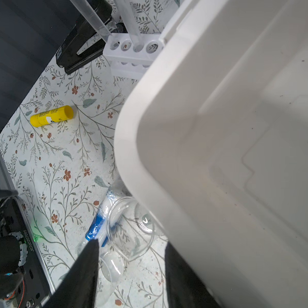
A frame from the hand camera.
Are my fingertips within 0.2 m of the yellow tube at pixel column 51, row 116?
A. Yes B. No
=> B
